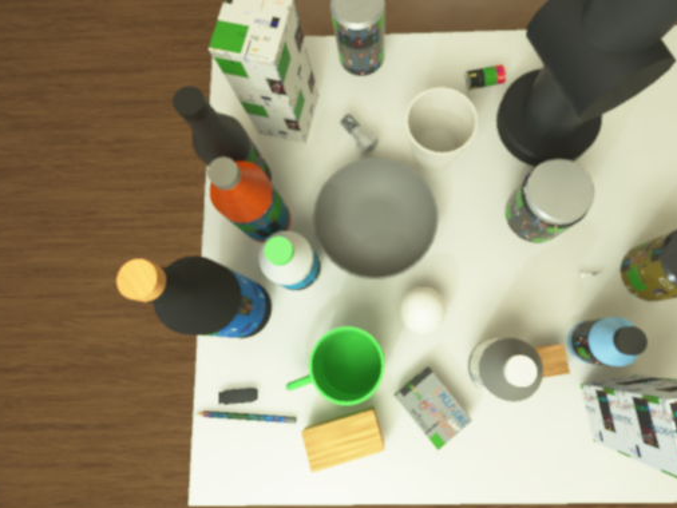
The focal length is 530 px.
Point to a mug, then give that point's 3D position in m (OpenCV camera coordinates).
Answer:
(344, 366), at (0.008, 0.142, 0.673)

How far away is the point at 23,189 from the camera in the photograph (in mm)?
1705

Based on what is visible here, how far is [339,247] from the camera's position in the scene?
689 millimetres

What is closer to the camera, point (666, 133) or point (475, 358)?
point (475, 358)

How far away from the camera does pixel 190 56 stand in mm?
1738

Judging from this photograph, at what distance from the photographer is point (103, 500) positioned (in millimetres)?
1518

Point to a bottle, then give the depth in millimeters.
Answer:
(216,131), 552 millimeters

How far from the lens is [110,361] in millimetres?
1584

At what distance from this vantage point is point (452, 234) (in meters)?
0.694

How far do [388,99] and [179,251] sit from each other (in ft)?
3.486

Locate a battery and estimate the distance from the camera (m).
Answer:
(486, 76), 0.703 m

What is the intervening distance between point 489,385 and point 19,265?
157.2 centimetres

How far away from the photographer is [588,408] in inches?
24.92

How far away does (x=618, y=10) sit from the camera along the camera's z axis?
44.0 centimetres

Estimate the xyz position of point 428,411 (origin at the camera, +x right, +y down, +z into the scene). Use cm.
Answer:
(10.7, 18.5, 62.8)

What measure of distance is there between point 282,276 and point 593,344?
0.351 meters

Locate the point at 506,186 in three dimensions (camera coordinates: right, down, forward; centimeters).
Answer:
(22.6, -9.1, 69.9)

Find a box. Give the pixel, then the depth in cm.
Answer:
[432, 408], 62.8 cm

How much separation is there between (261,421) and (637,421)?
421mm

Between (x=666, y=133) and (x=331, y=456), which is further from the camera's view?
(x=666, y=133)

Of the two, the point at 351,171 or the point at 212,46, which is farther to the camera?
the point at 351,171
